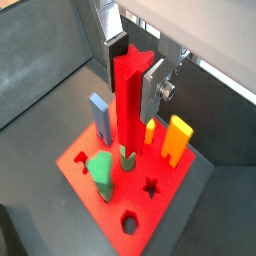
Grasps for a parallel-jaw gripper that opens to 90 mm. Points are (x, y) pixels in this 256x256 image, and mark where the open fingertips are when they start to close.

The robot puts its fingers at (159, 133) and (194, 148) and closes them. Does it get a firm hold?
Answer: Yes

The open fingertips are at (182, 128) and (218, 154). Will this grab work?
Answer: No

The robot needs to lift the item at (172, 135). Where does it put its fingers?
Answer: [[160, 125], [195, 148]]

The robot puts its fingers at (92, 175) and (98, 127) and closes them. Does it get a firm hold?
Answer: No

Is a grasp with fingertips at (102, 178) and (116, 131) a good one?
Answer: No

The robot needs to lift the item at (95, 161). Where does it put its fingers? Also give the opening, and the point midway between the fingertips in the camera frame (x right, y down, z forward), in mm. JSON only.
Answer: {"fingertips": [[85, 183], [120, 165]], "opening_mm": 63, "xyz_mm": [-38, 60, 269]}

